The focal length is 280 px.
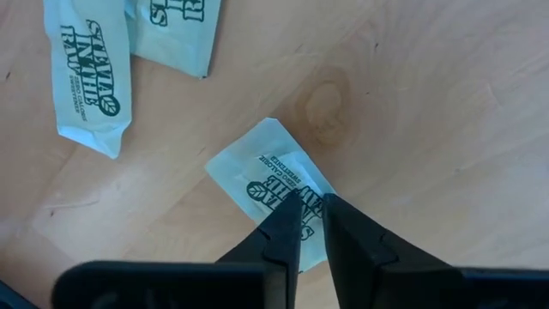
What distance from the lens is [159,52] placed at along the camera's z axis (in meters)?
0.10

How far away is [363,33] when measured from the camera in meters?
0.08

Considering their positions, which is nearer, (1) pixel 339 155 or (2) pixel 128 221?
(1) pixel 339 155

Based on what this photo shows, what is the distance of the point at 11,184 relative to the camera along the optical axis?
133mm

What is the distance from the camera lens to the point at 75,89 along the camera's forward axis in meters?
0.11

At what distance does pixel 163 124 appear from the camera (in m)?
0.11

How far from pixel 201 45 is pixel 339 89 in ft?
0.16

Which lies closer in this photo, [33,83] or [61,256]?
[33,83]

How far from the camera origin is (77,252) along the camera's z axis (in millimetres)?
144

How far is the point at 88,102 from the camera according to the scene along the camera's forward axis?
107mm

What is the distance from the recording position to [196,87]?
99 millimetres

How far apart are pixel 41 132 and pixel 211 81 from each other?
0.08 m

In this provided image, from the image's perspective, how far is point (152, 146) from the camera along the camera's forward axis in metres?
0.11

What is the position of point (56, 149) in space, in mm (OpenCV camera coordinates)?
(-96, -3, 120)

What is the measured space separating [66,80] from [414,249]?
130 mm

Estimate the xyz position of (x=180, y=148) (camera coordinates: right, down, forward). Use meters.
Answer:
(-0.038, -0.004, 0.109)

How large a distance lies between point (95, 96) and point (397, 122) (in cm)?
11.1

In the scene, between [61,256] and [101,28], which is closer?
[101,28]

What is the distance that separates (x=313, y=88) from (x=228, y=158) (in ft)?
0.13

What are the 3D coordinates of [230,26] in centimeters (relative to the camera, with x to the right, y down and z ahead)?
(-1.5, -4.2, 8.9)

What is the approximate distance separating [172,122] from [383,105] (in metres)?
0.08
